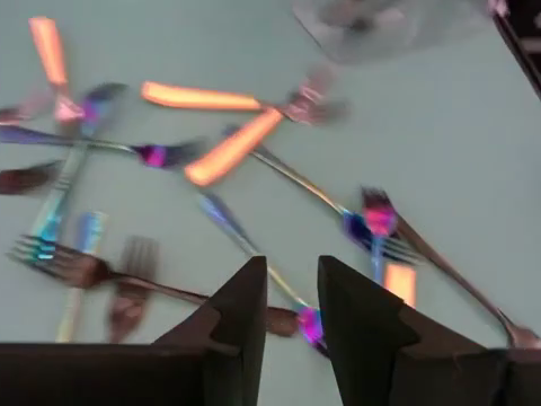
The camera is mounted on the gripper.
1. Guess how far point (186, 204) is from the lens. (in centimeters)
The camera is 30.5 centimeters from point (186, 204).
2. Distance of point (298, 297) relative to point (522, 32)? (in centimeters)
It's about 63.4 centimeters.
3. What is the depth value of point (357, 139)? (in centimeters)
That's 35.5 centimeters.
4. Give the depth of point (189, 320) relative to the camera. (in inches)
Around 2.6 inches.
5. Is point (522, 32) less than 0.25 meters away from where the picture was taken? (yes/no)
no
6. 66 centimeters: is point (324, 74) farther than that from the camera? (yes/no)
no
